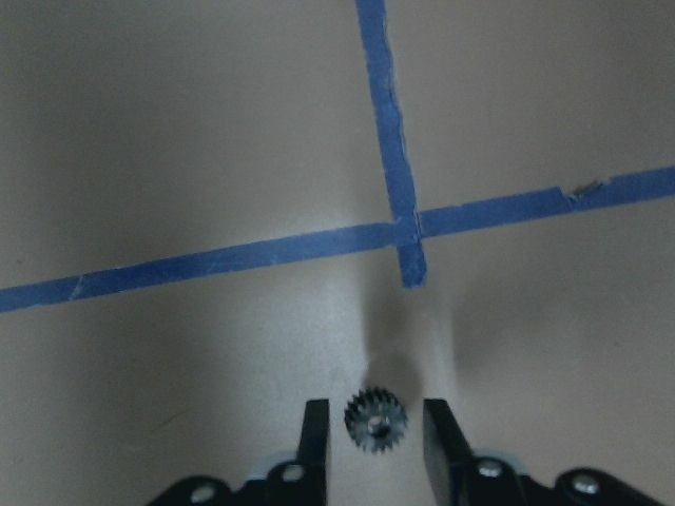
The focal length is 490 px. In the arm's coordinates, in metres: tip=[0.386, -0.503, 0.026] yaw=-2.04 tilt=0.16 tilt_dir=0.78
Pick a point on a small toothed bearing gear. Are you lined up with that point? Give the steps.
Small toothed bearing gear: pixel (374, 425)
Spot straight below the gripper: (382, 396)
Error right in the picture ≈ -0.003 m
Error up in the picture ≈ -0.012 m
Picture right, in the arm's axes = (cos(yaw), sin(yaw)) = (cos(-2.04), sin(-2.04)) = (-0.452, -0.892)
Picture up, in the arm's axes = (-sin(yaw), cos(yaw)) = (0.892, -0.452)
Move = error right * picture right + error up * picture up = -0.003 * (-0.452, -0.892) + (-0.012) * (0.892, -0.452) = (-0.009, 0.008) m
New position = tip + move = (0.386, -0.503) + (-0.009, 0.008) = (0.377, -0.495) m
Length of the move = sqrt((-0.009)^2 + 0.008^2) = 0.012 m
Lined up (within 0.02 m)? 0.012 < 0.02, so yes
